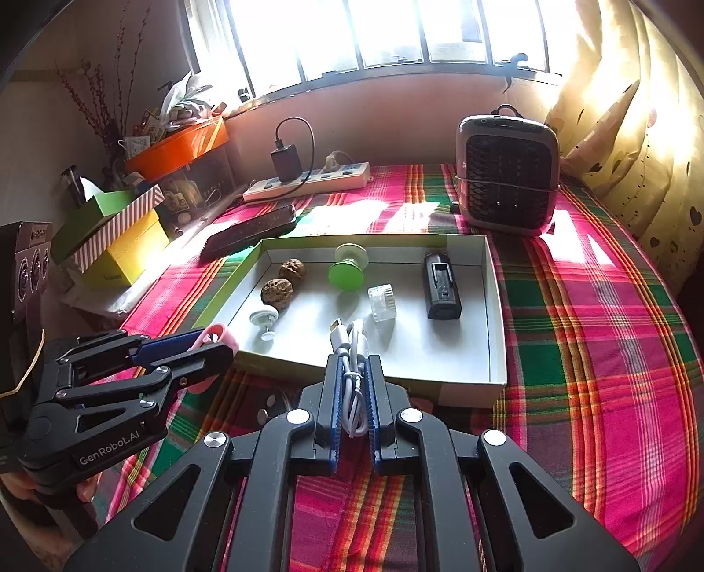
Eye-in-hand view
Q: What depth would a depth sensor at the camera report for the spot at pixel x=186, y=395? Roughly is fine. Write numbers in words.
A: twenty centimetres
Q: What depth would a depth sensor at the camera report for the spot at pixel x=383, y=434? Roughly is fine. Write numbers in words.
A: seven centimetres
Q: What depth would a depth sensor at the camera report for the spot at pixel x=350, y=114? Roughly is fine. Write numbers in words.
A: fifty centimetres
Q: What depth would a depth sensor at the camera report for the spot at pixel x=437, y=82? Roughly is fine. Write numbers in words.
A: forty centimetres
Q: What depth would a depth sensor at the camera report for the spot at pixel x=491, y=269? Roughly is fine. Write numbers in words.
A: nineteen centimetres
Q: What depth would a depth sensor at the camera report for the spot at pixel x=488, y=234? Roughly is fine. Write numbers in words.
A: twenty-eight centimetres
